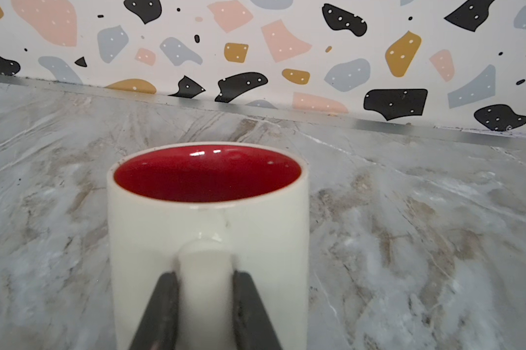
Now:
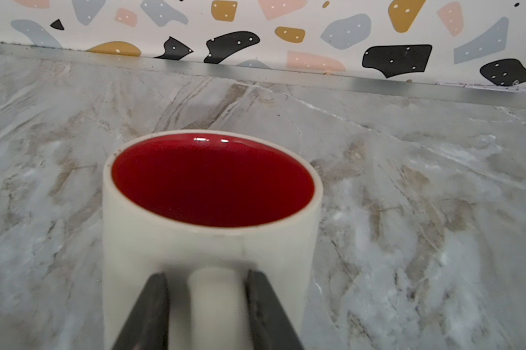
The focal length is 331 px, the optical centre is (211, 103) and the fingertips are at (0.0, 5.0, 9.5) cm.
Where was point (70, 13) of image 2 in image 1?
[94, 51]
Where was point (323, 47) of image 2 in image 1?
[327, 89]
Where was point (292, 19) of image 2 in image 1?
[297, 62]
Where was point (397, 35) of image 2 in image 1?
[395, 79]
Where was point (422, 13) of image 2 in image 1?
[415, 59]
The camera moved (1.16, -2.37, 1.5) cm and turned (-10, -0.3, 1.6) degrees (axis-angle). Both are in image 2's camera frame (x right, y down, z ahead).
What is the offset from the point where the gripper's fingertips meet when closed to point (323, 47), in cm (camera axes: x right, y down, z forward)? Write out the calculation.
In image 1: (327, 89)
Lens distortion: small, but non-square pixels can throw off triangulation
Depth by eye ≈ 29.6 cm
Right of the camera ≈ 10.0 cm
Down from the camera ≈ -4.7 cm
From the fingertips = (right, down, depth) - fingertips = (10.0, -4.7, 29.6) - (0.0, 5.0, 9.5) = (10.0, -9.7, 20.1) cm
Between the fingers? no
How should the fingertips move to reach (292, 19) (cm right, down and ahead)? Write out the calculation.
In image 1: (297, 62)
Lens distortion: small, but non-square pixels can throw off triangulation
Depth by eye ≈ 27.8 cm
Right of the camera ≈ 6.8 cm
Down from the camera ≈ -6.6 cm
From the fingertips = (right, down, depth) - fingertips = (6.8, -6.6, 27.8) - (0.0, 5.0, 9.5) = (6.8, -11.6, 18.3) cm
Between the fingers? no
